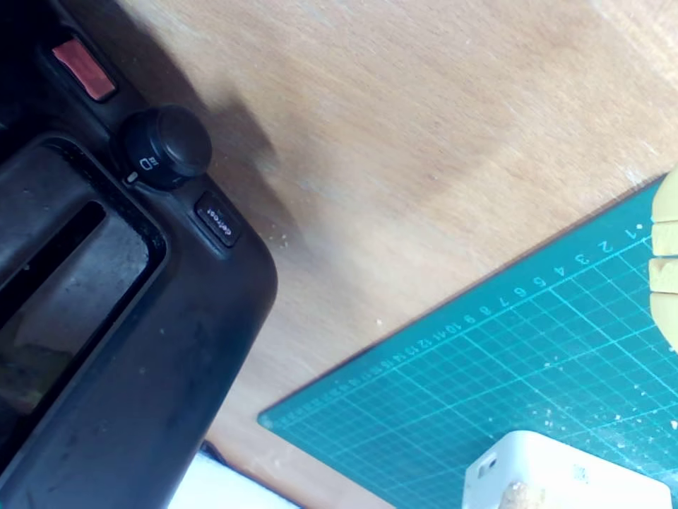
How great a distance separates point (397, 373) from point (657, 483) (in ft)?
0.76

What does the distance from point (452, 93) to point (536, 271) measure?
12.4 cm

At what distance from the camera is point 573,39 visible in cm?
23.0

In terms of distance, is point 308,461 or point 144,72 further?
point 308,461

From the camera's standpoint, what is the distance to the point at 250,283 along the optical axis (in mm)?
306

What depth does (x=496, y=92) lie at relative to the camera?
255 mm

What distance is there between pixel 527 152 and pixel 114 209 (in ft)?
0.67

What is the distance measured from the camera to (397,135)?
28.7 centimetres

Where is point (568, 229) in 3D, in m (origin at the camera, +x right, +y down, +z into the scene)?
(0.130, -0.014, 0.293)

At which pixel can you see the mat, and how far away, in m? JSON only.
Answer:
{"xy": [489, 382], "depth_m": 0.401}

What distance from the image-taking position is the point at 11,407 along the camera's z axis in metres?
0.20

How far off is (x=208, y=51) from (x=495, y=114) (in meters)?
0.16

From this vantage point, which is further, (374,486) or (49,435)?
(374,486)

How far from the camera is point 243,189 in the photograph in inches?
13.75

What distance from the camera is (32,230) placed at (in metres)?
0.22

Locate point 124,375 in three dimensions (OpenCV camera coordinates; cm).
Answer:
(-9.2, 5.2, 23.0)

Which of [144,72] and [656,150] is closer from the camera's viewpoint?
[656,150]

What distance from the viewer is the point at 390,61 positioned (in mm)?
262
